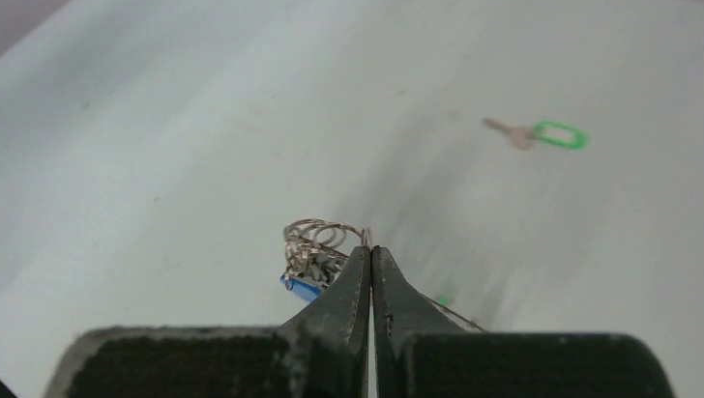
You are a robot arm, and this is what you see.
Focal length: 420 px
Question: I want the depth gap: how far behind the spot at <471, 162> is the spot at <73, 112>, in m?
Answer: 0.099

Question: Need the closer of the spot at <19, 244> and the spot at <536, 256> to the camera.
Answer: spot at <536, 256>

Question: What is the distance between the camera and the spot at <195, 270>, in m?
Answer: 0.383

